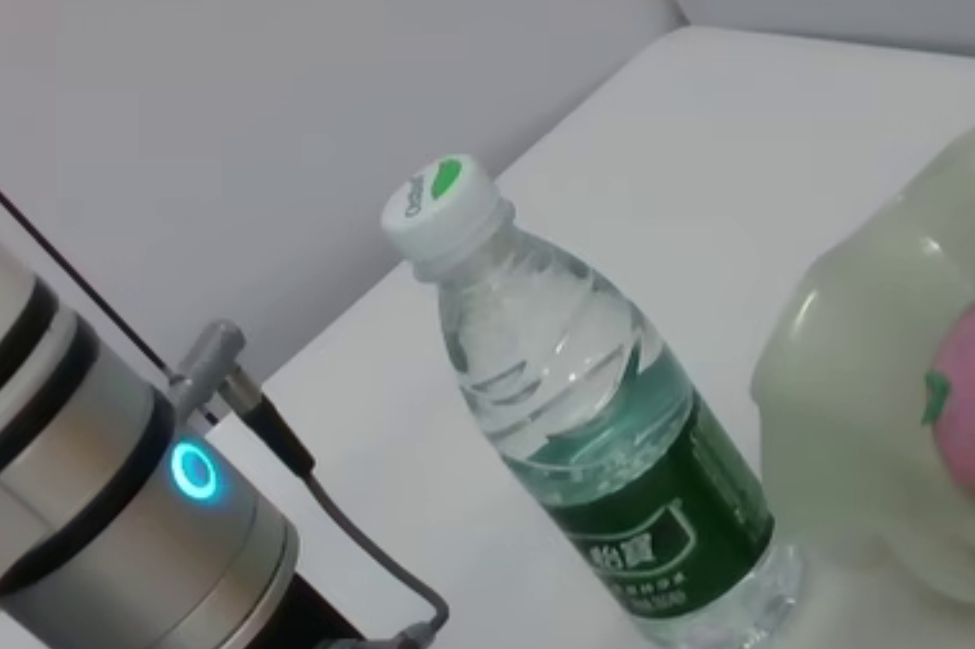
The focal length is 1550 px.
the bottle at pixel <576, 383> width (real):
6cm.
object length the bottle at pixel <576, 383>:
18cm.
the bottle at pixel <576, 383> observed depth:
43cm.
